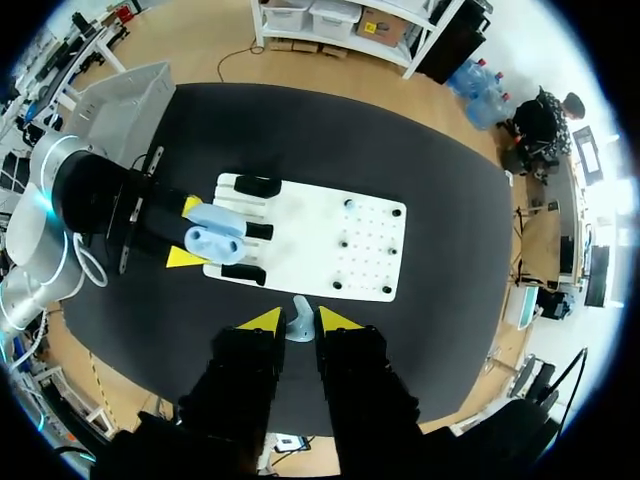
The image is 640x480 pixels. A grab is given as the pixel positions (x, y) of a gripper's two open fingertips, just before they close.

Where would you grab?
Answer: [[254, 205], [263, 173]]

